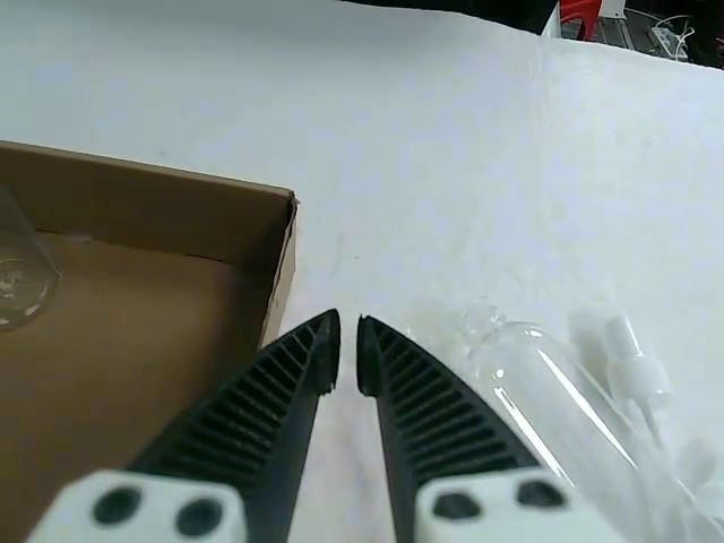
**Tell me how far into the scene point (x=485, y=61) sits, measured from the camera.
(a) 389 mm (b) 643 mm**
a

**Estimate the extra distance from the camera to point (x=80, y=147) compared with point (x=191, y=303).
(a) 55 mm (b) 39 mm**
a

**In this picture, how far from the camera is point (x=283, y=385)?
(a) 110 mm (b) 216 mm**
a

